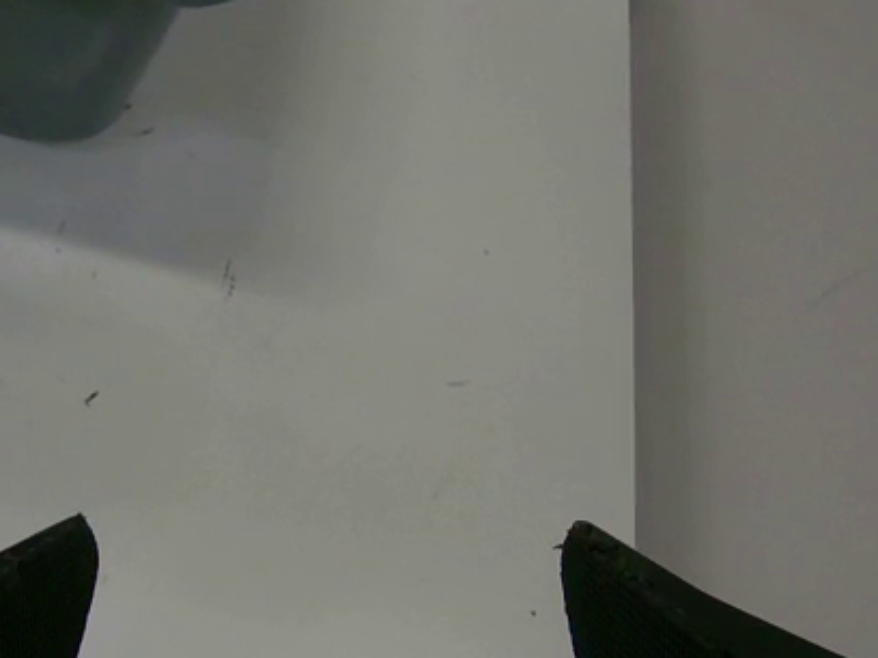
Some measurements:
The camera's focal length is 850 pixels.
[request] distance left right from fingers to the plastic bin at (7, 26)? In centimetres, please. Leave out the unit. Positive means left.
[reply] +10.9
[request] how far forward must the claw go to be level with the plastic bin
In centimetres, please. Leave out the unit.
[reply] 19.1
